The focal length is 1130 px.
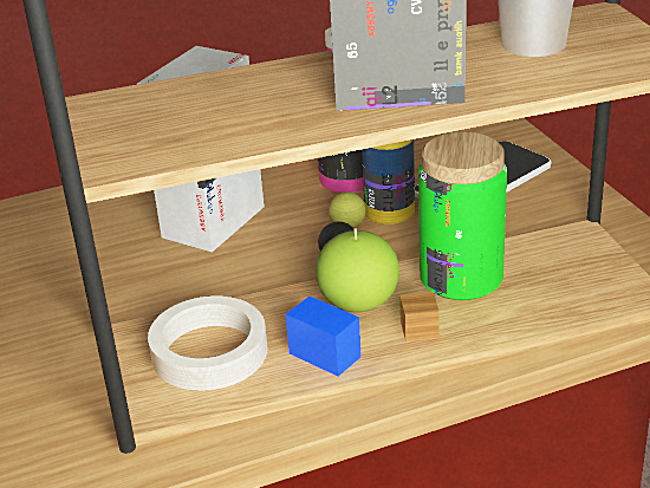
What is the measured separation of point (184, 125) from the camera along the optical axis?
83.7 cm

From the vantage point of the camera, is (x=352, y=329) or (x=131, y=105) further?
(x=352, y=329)

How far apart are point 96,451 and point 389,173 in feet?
1.341

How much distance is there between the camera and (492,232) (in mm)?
976

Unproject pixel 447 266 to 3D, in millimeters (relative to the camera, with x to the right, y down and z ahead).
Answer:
(108, 20, 990)

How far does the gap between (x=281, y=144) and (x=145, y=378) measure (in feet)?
0.862

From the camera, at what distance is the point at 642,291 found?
100.9cm

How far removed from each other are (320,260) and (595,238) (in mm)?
282

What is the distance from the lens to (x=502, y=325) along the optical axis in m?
0.979

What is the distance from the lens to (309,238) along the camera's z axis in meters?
1.137

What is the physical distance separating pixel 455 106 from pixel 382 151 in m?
0.272

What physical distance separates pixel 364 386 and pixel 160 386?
0.170m

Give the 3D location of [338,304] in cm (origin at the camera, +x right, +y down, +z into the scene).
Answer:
(1.2, 5.3, 98.5)

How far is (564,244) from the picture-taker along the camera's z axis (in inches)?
42.54

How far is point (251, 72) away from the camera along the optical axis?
2.985 ft

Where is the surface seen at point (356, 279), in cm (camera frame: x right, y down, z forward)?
(2.7, 3.0, 96.5)

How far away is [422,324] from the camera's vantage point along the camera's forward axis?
37.78 inches

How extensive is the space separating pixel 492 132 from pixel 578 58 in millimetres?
408

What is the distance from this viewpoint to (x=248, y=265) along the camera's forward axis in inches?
43.37
